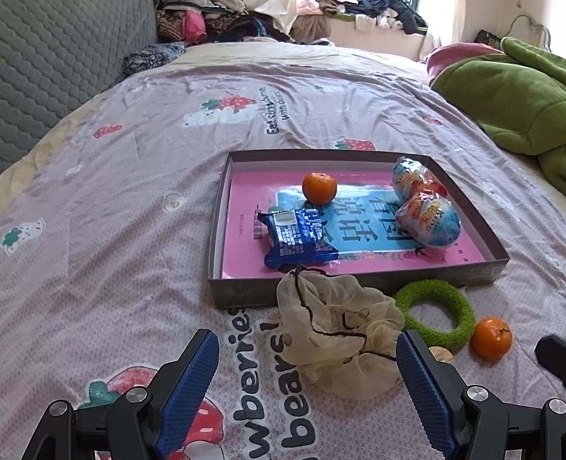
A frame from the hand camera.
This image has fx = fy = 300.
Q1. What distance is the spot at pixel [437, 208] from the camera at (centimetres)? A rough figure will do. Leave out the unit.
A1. 27

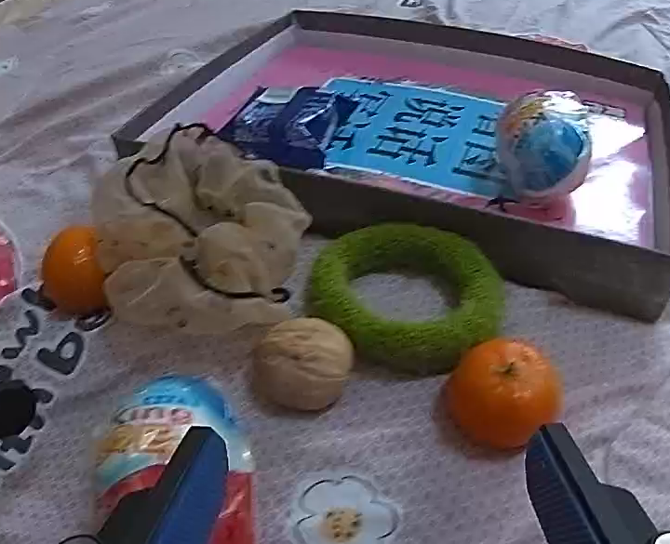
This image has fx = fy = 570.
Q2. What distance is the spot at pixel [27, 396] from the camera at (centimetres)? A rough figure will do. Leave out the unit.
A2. 16

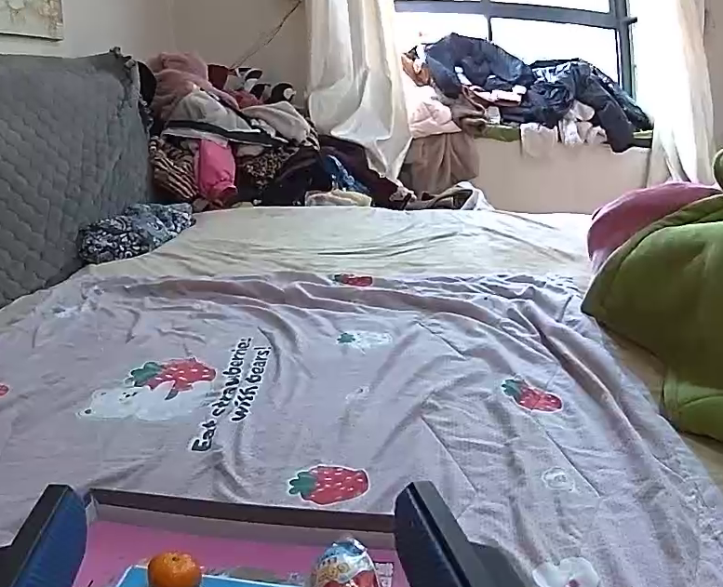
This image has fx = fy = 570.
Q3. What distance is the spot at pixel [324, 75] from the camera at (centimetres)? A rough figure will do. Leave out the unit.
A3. 251

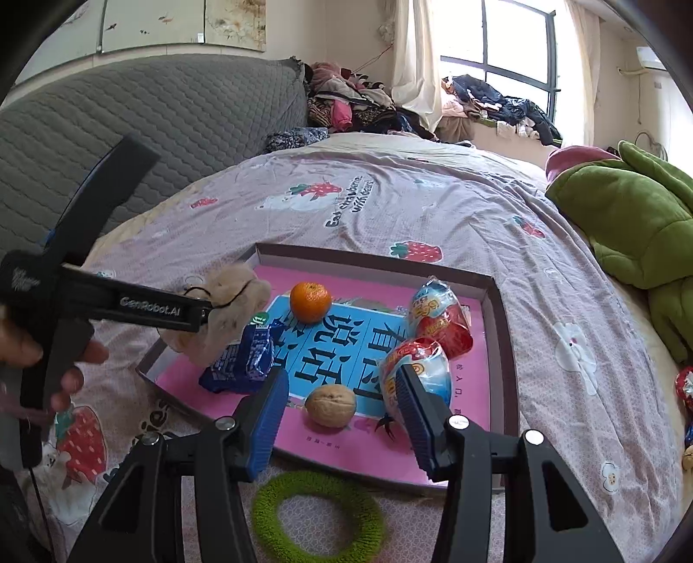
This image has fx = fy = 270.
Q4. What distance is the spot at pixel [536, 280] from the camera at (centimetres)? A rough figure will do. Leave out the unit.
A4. 30

